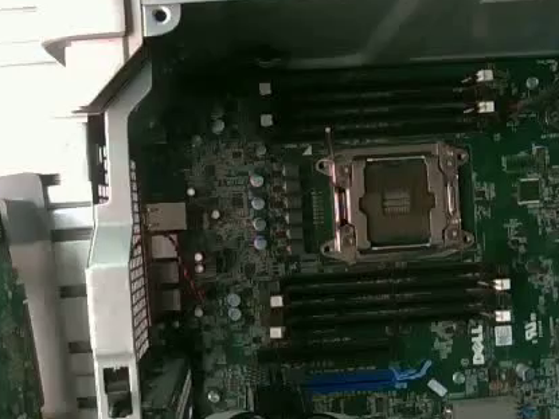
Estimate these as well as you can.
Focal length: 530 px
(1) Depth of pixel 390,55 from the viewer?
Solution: 34.7 cm.
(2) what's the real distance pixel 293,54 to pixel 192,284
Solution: 16.1 cm.
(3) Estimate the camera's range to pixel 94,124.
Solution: 21.6 cm.
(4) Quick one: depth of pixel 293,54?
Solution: 33.3 cm.
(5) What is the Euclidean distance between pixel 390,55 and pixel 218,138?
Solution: 12.4 cm.
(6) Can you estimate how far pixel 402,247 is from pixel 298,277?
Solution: 7.2 cm.
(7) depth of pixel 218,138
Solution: 35.4 cm.
